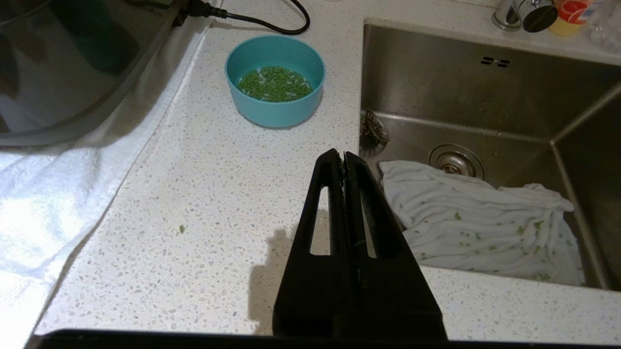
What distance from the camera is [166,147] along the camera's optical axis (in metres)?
0.326

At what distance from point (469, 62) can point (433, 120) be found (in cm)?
13.2

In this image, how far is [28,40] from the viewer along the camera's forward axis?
20.0cm

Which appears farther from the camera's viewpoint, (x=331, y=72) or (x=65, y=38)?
(x=331, y=72)

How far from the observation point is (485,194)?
552 mm

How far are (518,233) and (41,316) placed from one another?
0.637 m

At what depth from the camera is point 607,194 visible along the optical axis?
0.545 metres

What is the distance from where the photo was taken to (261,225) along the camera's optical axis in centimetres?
29.1

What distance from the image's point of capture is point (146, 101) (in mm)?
348

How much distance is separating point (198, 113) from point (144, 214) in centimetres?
12.7

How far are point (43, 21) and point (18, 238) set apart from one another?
0.580 feet

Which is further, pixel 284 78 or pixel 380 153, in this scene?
pixel 380 153

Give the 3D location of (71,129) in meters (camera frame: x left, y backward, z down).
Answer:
(0.194, -0.253, -0.038)

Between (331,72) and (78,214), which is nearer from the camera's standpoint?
(78,214)

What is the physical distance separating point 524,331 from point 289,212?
0.225 m

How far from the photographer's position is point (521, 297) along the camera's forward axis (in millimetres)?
274

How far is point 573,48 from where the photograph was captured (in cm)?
50.2

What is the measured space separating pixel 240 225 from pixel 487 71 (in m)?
0.500

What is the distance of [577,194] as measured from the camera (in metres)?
0.592

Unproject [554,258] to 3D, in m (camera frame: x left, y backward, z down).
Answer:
(-0.425, -0.536, 0.143)

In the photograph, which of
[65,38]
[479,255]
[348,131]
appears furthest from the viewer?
[479,255]

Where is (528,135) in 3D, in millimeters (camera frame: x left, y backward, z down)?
(-451, -639, -84)

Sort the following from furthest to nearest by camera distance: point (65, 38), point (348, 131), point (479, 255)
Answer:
point (479, 255) > point (348, 131) > point (65, 38)
